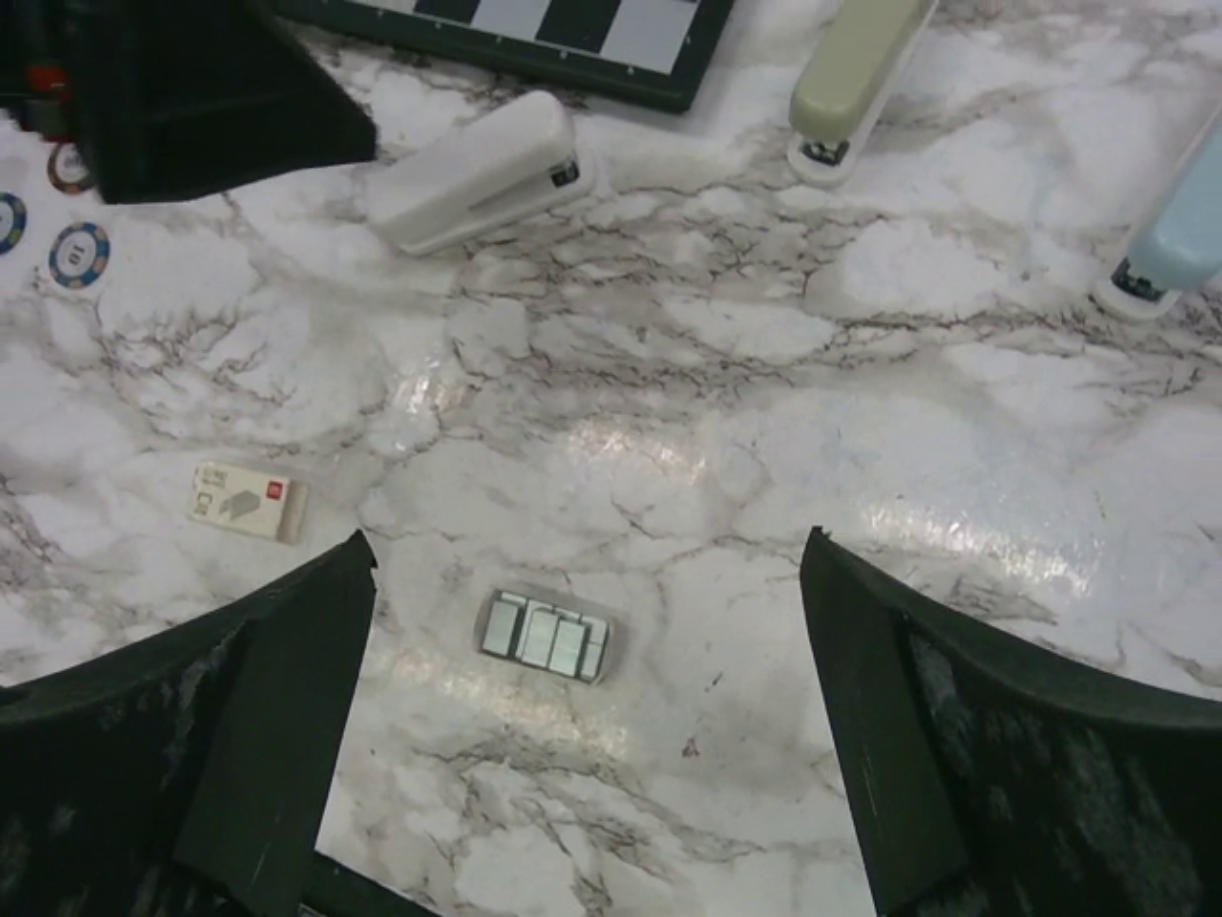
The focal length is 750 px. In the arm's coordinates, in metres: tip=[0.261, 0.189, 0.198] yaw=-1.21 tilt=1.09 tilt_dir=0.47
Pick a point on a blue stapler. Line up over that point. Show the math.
Blue stapler: at (1169, 258)
Going straight down, the gripper lands at: (696, 592)
Gap right in the image: about 0.176 m
Gap up in the image: about 0.109 m
Image right, in the arm's axes = (cos(yaw), sin(yaw)) = (cos(-1.21), sin(-1.21)) = (0.353, -0.936)
Image up, in the arm's axes = (-sin(yaw), cos(yaw)) = (0.936, 0.353)
Move = gap right * image right + gap up * image up = 0.176 * (0.353, -0.936) + 0.109 * (0.936, 0.353) = (0.164, -0.126) m
New position = tip + move = (0.261, 0.189) + (0.164, -0.126) = (0.425, 0.063) m
Distance to move = sqrt(0.164^2 + (-0.126)^2) = 0.207 m
Already lined up (within 0.02 m)? 0.207 >= 0.02, so no
